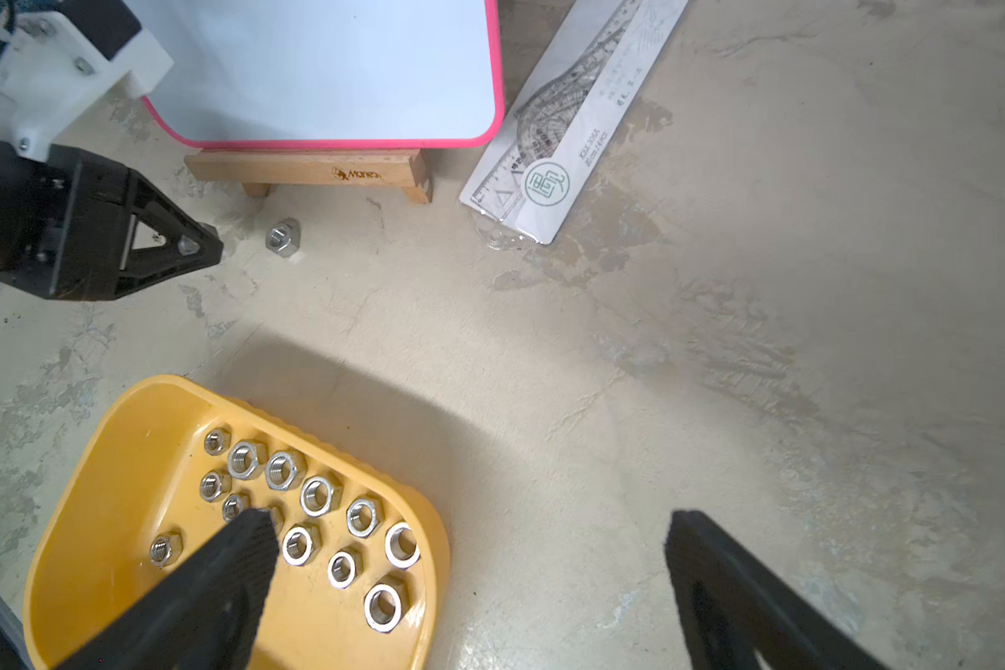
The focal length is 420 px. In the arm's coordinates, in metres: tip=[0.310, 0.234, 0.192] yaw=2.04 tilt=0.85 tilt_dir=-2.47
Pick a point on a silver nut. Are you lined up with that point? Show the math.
Silver nut: at (284, 469)
Where the gripper would land, going straight down: (537, 496)
Gap right in the picture ≈ -0.180 m
Gap up in the picture ≈ 0.012 m
Picture right, in the arm's axes = (cos(yaw), sin(yaw)) = (cos(2.04), sin(2.04)) = (-0.452, 0.892)
Picture up, in the arm's axes = (-sin(yaw), cos(yaw)) = (-0.892, -0.452)
Move = gap right × picture right + gap up × picture up = -0.180 × (-0.452, 0.892) + 0.012 × (-0.892, -0.452) = (0.071, -0.166) m
Goal = tip + move = (0.310, 0.234) + (0.071, -0.166) = (0.381, 0.068) m
Distance to move = √(0.071² + (-0.166)²) = 0.181 m
Lined up (within 0.02 m)? 0.181 ≥ 0.02, so no
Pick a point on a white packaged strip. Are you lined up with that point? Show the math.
White packaged strip: at (542, 155)
Where the gripper would land, going straight down: (537, 496)
Gap right in the picture ≈ 0.016 m
Gap up in the picture ≈ 0.219 m
Picture right, in the arm's axes = (cos(yaw), sin(yaw)) = (cos(2.04), sin(2.04)) = (-0.452, 0.892)
Picture up, in the arm's axes = (-sin(yaw), cos(yaw)) = (-0.892, -0.452)
Move = gap right × picture right + gap up × picture up = 0.016 × (-0.452, 0.892) + 0.219 × (-0.892, -0.452) = (-0.203, -0.085) m
Goal = tip + move = (0.310, 0.234) + (-0.203, -0.085) = (0.107, 0.149) m
Distance to move = √((-0.203)² + (-0.085)²) = 0.220 m
Lined up (within 0.02 m)? 0.220 ≥ 0.02, so no
